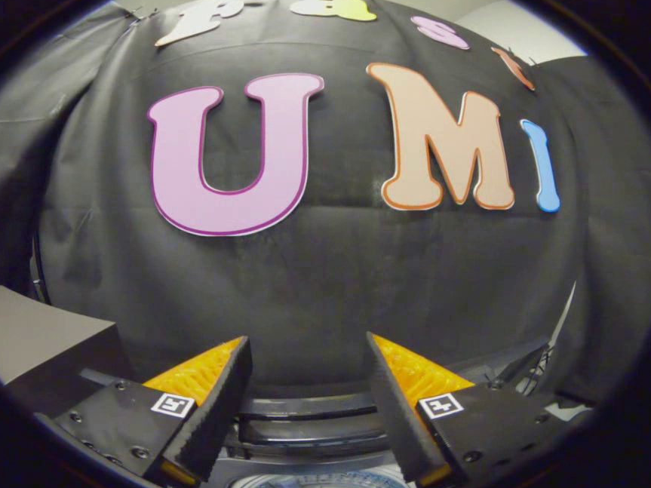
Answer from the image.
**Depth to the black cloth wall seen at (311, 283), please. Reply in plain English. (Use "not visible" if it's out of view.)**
28.9 centimetres from the camera.

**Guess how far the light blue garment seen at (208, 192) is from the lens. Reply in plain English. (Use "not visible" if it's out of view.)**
not visible

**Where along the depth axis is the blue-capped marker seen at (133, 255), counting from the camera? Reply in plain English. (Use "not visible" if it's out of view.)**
not visible

